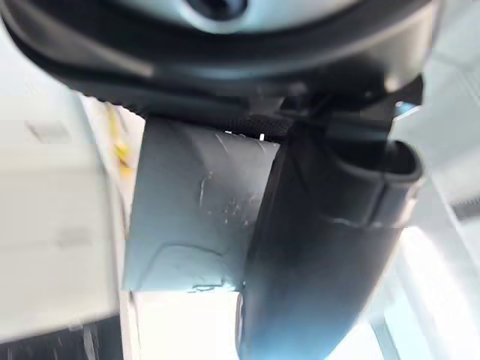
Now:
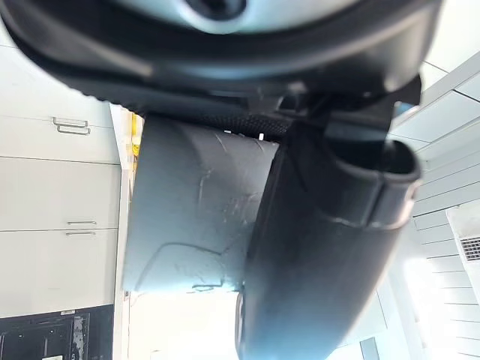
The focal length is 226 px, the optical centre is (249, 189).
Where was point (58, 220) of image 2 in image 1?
[53, 232]
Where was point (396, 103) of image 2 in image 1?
on the gripper
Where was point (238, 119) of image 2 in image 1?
on the gripper
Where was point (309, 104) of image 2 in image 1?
on the gripper
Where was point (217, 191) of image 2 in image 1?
moved
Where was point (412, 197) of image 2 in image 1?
on the gripper
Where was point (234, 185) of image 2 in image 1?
moved
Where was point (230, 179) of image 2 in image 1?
moved
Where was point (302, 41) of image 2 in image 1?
on the gripper
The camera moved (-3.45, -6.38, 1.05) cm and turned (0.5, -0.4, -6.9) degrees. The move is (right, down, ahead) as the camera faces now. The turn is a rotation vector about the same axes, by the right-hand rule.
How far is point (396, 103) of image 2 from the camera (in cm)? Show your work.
In image 1: it moves with the camera, so can't triangulate
Depth by eye ≈ 5.3 cm
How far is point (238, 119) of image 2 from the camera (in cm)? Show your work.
In image 1: it moves with the camera, so can't triangulate
Depth by eye ≈ 7.1 cm
